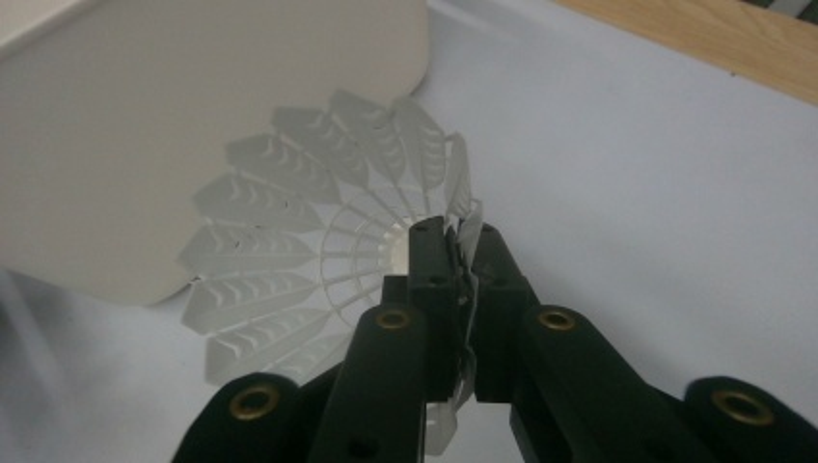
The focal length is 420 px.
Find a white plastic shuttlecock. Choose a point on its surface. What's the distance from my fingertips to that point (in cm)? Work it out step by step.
Where the fingertips would meet: pixel (441, 255), depth ~ 11.2 cm
White plastic shuttlecock: pixel (354, 170), depth ~ 16.0 cm
Forward = object depth - fingertip depth = 16.0 - 11.2 = 4.8 cm
Right of the fingertips ~ -3.0 cm
Down from the fingertips ~ -2.9 cm
Distance = sqrt(forward**2 + right**2 + down**2) = sqrt(4.8**2 + (-3.0)**2 + (-2.9)**2) = 6.4 cm
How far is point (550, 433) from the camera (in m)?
0.060
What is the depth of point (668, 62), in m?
0.268
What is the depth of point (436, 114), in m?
0.274
